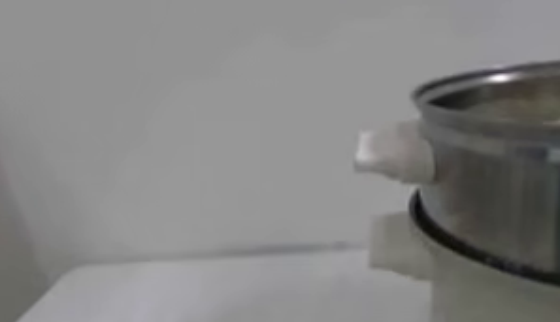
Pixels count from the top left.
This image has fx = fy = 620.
camera to pixel (210, 272) distance pls
1. 72 mm
2. 331 mm
3. 155 mm
4. 710 mm
Answer: 4. 710 mm
Please tell me the depth of pixel (27, 262) as seen from the camera.
1. 516 mm
2. 339 mm
3. 1195 mm
4. 785 mm
Answer: 4. 785 mm
what depth is pixel (46, 48) at
1. 241 mm
2. 418 mm
3. 725 mm
4. 139 mm
Answer: 3. 725 mm
Guess how far pixel (8, 42) is from the lens.
1. 1526 mm
2. 728 mm
3. 3197 mm
4. 6699 mm
Answer: 2. 728 mm
Work out how far pixel (308, 80) is from the camera's viewpoint.
1. 1369 mm
2. 706 mm
Answer: 2. 706 mm
Report the depth value at pixel (214, 211).
1. 750 mm
2. 418 mm
Answer: 1. 750 mm
